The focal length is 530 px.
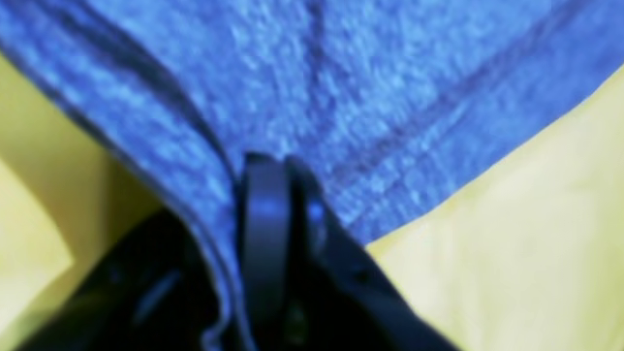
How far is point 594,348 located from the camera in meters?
0.224

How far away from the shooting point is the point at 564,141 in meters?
0.211

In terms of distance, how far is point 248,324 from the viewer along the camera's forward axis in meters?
0.095

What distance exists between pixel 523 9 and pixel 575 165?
64mm

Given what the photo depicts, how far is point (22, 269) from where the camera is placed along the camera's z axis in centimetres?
10.1

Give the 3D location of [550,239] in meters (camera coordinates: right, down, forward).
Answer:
(0.087, 0.025, 0.204)

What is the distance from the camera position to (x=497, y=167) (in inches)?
7.33

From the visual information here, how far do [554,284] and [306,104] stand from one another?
0.132 meters

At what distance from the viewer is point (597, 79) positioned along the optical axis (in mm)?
226

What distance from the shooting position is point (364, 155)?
0.140m

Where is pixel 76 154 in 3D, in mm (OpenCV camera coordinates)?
(-50, -4, 108)

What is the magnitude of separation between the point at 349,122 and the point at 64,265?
7.6 cm

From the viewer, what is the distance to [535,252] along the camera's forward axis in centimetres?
19.9

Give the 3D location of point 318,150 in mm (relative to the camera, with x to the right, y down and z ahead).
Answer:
(1, -6, 132)

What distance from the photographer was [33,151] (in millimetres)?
103

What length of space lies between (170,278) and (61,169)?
1.52 inches
